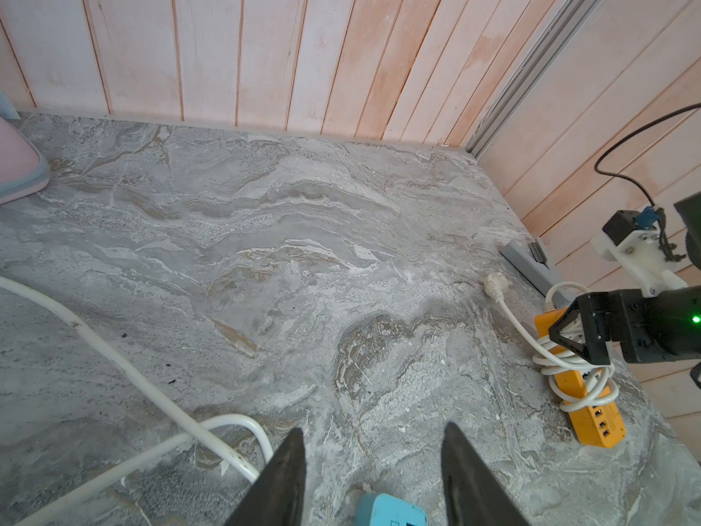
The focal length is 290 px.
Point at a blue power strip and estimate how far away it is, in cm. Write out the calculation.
Location: (391, 510)
Edge pixels: (356, 509), (422, 509)
Span in the image = 422 − 356 = 66 px
True span ≈ 5.2 cm
Distance = focal length × true span ÷ span in the image = 290 × 5.2 ÷ 66 = 22.8 cm
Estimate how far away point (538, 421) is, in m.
0.360
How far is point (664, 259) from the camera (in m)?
0.291
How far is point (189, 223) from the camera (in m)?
0.308
